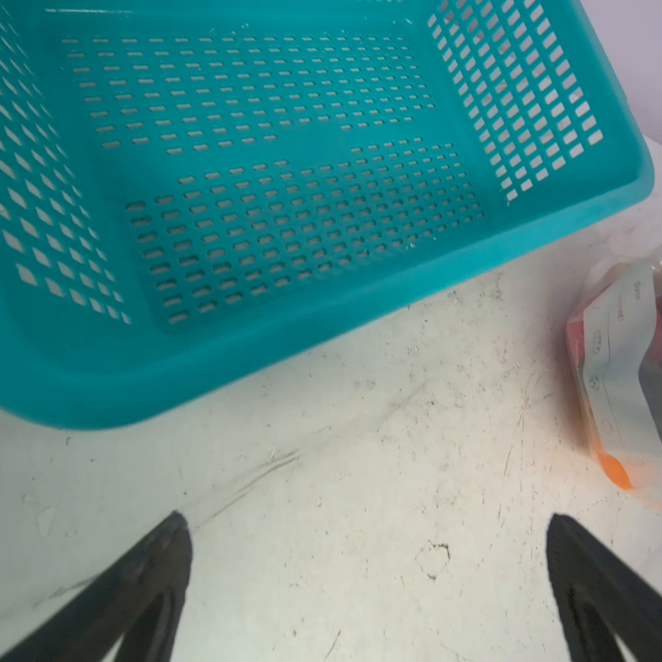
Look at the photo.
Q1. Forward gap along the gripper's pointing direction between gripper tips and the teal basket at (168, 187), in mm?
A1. 169 mm

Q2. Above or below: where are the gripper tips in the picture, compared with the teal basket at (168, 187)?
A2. below

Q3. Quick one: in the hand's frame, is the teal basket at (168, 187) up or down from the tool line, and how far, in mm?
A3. 58 mm up

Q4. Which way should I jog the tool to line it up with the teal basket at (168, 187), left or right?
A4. left

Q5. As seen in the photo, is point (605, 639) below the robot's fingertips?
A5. yes

